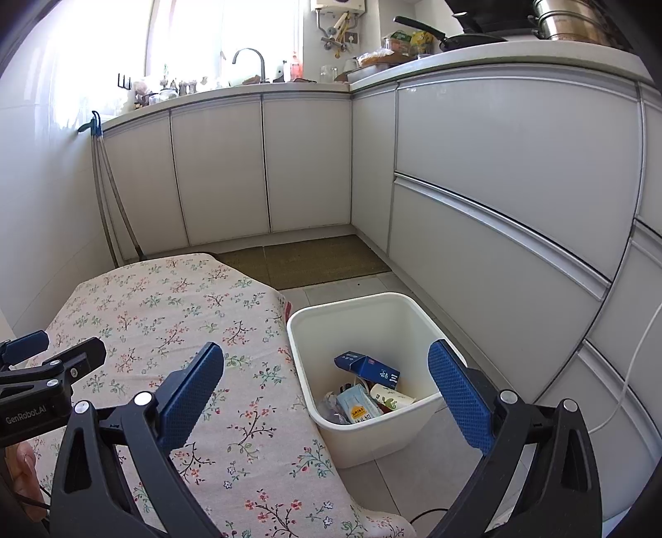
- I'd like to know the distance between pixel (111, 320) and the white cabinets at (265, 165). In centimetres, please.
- I get 87.2 cm.
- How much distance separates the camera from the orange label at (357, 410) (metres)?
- Somewhere near 0.396 m.
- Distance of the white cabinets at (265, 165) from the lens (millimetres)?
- Somewhere near 1015 mm.
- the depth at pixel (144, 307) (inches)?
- That's 16.2 in.
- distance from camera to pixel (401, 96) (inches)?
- 25.0 in from the camera.
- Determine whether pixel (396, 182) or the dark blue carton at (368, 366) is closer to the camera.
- The closer one is the dark blue carton at (368, 366).
